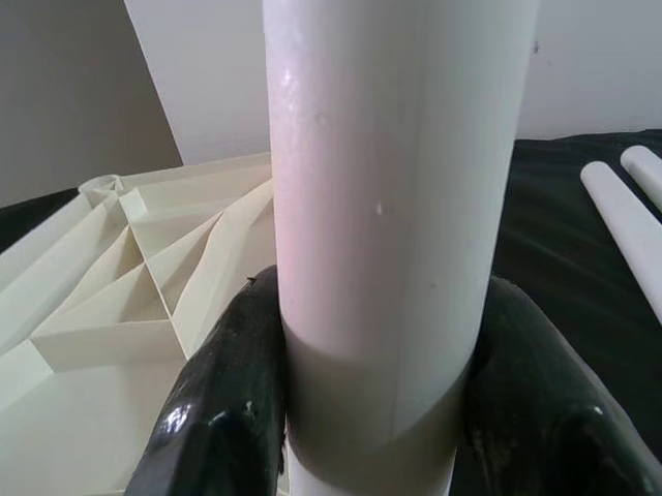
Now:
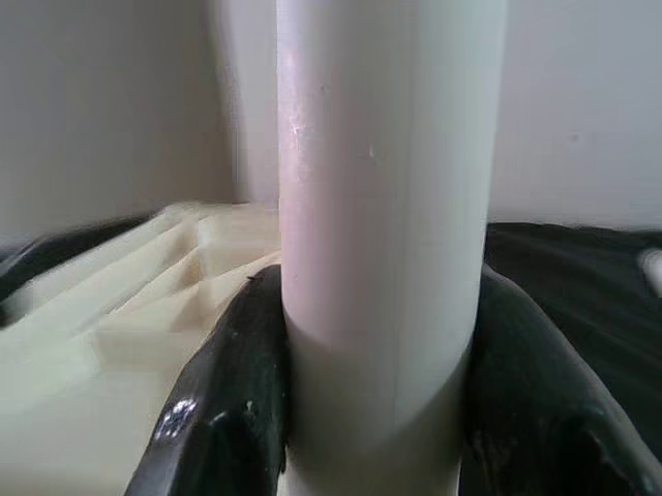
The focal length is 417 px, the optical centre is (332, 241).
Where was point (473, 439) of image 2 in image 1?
on the gripper
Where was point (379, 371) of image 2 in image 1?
moved
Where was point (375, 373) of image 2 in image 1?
moved
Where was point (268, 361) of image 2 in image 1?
on the gripper
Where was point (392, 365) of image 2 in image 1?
moved
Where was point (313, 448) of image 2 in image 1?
on the gripper
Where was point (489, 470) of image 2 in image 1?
on the gripper
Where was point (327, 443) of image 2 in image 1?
on the gripper
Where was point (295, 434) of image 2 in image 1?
on the gripper
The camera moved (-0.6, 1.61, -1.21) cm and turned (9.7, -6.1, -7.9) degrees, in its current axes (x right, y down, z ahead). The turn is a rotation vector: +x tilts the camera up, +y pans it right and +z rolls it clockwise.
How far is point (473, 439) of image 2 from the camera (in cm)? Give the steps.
In image 1: it moves with the camera, so can't triangulate
Estimated depth ≈ 6.4 cm
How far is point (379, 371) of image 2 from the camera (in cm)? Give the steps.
In image 1: it moved, so can't triangulate
Estimated depth ≈ 6.1 cm
